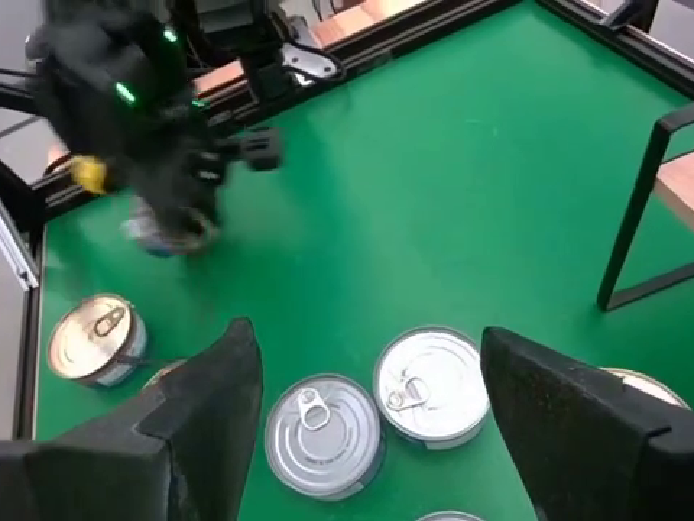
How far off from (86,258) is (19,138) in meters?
2.346

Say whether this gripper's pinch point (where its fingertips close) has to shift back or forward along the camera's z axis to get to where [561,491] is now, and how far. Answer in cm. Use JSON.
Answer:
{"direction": "back", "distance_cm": 3.1}

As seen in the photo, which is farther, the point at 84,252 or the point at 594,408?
the point at 84,252

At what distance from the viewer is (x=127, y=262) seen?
530 mm

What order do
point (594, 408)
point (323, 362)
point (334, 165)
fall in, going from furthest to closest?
1. point (334, 165)
2. point (323, 362)
3. point (594, 408)

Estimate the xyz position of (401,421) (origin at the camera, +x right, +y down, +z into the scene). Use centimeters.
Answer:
(3.8, 11.3, 33.1)

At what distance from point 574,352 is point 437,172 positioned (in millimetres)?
229

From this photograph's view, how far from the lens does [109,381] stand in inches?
16.51

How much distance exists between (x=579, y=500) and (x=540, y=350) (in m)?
0.026

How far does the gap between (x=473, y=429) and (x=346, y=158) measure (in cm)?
33.6

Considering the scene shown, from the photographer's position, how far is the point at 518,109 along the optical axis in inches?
20.87

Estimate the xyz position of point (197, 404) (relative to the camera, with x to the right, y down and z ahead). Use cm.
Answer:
(-2.2, 2.1, 6.8)

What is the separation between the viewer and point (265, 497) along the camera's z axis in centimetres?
35.0

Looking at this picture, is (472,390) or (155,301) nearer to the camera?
(472,390)

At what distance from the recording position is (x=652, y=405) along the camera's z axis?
69 mm

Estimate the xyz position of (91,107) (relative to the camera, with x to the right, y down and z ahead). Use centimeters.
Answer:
(-16.7, -10.0, 30.0)

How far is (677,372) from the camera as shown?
33.9 centimetres

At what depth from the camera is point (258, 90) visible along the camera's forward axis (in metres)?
0.617

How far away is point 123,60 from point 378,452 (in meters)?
0.315

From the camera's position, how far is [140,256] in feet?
1.744

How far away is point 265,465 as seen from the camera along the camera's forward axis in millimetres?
365

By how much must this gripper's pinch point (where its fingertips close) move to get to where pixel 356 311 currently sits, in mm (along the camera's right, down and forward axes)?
(1, 27, 318)

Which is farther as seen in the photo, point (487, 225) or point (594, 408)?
point (487, 225)

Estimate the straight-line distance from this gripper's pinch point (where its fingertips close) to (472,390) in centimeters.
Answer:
24.8

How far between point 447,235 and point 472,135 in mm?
140

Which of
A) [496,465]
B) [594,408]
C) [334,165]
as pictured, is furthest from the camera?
[334,165]

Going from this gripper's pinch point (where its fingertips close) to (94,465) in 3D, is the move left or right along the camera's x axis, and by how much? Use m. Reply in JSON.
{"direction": "left", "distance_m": 0.031}
